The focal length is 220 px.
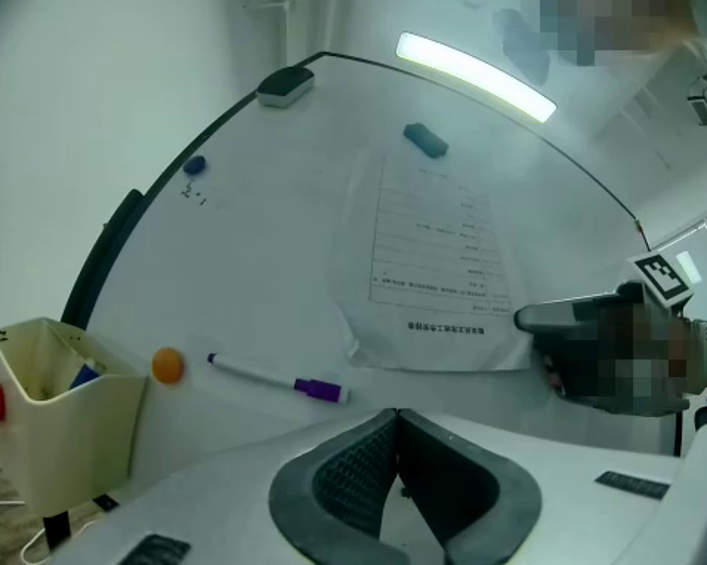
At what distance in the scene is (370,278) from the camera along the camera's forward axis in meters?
0.21

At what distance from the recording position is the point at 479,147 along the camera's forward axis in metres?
0.34

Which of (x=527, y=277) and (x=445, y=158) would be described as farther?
(x=445, y=158)

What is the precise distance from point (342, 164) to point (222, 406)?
285mm

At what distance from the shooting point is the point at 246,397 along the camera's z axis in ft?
0.53

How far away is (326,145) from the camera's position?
0.937 ft

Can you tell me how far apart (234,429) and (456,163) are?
0.42 m

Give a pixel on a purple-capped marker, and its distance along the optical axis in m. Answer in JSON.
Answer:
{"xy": [278, 379], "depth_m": 0.170}

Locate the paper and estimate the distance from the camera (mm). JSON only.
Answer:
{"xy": [431, 259], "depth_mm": 225}

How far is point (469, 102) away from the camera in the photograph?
1.430 ft

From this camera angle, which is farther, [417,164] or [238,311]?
[417,164]

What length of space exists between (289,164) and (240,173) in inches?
2.35

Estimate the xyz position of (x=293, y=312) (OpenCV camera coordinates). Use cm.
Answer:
(-5.2, 2.6, 19.3)

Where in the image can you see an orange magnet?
[169, 366]

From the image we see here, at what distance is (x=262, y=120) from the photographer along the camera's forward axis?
303mm

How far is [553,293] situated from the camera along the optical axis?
22.9 centimetres

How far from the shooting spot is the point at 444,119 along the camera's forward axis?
1.203 feet

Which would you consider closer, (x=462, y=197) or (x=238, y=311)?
(x=238, y=311)

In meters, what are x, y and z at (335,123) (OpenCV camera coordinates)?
(-0.035, -0.243, 0.311)

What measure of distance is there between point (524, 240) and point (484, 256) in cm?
9.4
